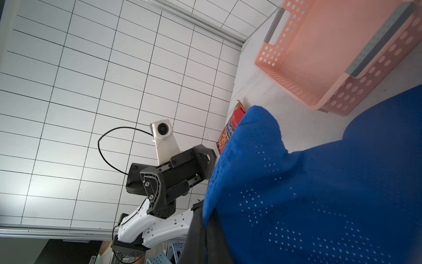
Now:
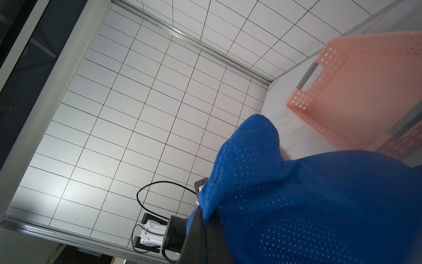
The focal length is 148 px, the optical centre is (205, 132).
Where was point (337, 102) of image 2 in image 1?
[304, 53]
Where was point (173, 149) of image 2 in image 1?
[146, 127]
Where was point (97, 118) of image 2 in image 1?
[49, 103]
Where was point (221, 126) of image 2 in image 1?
[195, 97]
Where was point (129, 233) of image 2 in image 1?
[113, 216]
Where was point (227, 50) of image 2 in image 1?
[191, 7]
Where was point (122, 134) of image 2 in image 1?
[83, 118]
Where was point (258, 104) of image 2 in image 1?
[232, 69]
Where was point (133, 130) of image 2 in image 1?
[96, 112]
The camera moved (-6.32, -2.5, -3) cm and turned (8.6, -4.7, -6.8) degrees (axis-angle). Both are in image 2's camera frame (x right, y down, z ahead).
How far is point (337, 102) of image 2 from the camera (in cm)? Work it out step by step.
Match in image 1: (304, 53)
Lens distortion: small, but non-square pixels can throw off triangulation
Depth by eye ≈ 42.0 cm
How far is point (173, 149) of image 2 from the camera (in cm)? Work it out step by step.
Match in image 1: (146, 127)
Lens distortion: small
Without the rotation = (146, 127) rotated by (-8.6, 4.7, 6.8) degrees = (159, 143)
Disparity in x = 159 - 173 = -14 px
Pixels from centre = 159 - 205 = -46 px
Depth = (focal length × move right - pixels from centre × move ahead) / disparity = (148 × (-6.32) - (-46) × (-3)) / (-14) = (-935.36 - 138) / (-14) = -1073.36 / (-14) = 76.7 cm
